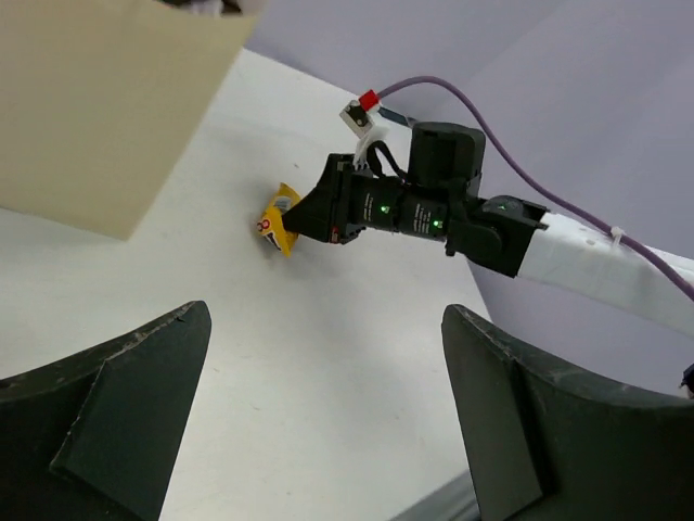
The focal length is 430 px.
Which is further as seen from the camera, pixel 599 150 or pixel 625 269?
pixel 599 150

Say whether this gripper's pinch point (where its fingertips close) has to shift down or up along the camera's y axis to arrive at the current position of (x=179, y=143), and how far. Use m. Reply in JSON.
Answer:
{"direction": "up", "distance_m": 0.106}

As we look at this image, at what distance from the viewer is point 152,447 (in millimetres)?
108

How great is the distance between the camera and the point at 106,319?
0.374m

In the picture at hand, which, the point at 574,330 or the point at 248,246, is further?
the point at 574,330

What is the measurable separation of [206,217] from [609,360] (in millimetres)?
707

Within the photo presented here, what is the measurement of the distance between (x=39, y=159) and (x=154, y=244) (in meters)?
0.143

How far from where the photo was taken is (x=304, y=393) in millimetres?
475

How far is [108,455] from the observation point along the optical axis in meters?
0.088

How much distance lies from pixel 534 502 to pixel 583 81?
880 millimetres

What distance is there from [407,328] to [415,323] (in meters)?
0.025

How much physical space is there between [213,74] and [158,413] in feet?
0.711

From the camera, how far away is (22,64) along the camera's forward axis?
23.2 centimetres

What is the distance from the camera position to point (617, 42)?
72.6cm

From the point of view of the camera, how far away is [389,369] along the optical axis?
58.0 cm

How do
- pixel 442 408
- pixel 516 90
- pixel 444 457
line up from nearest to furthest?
pixel 444 457 → pixel 442 408 → pixel 516 90

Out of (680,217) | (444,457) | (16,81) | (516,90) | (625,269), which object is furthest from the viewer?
(516,90)

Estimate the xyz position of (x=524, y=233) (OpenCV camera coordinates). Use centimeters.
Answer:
(17.0, -2.8, 38.8)

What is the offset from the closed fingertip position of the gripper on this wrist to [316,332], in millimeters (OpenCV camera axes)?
(-23, 67, 375)

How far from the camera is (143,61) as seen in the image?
238 millimetres

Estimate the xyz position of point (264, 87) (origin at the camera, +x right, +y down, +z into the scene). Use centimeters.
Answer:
(-11.7, -27.8, 66.4)

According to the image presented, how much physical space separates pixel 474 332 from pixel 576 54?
2.851ft

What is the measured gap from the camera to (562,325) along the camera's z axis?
31.02 inches

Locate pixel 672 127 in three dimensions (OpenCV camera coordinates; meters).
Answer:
(0.535, -0.219, 0.674)

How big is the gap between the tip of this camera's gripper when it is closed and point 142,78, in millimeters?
196

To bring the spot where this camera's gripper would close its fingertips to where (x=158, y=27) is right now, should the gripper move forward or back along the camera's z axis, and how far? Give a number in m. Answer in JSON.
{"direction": "forward", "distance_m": 0.070}
